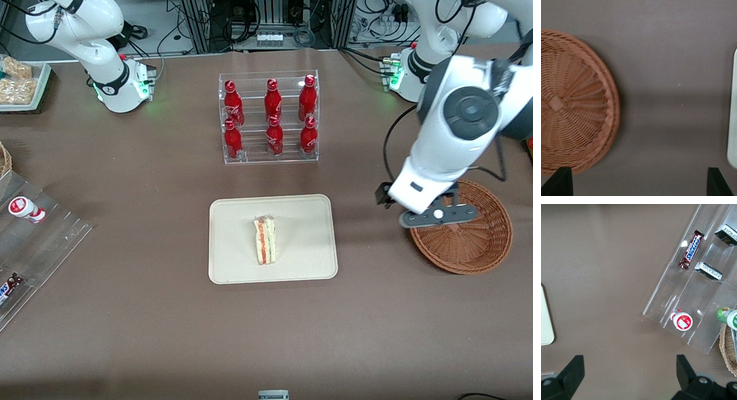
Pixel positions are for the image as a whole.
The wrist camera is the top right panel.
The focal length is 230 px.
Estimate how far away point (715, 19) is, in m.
0.438
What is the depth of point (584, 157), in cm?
47.4
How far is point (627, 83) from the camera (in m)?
0.477
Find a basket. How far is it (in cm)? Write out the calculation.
Pixel: (547, 100)
Edges: (548, 30), (548, 174)
Apparent span = 174 - 30 = 144 px
Physical span ≈ 28.6 cm
Distance = focal length * physical span / apparent span = 230 * 28.6 / 144 = 45.7 cm
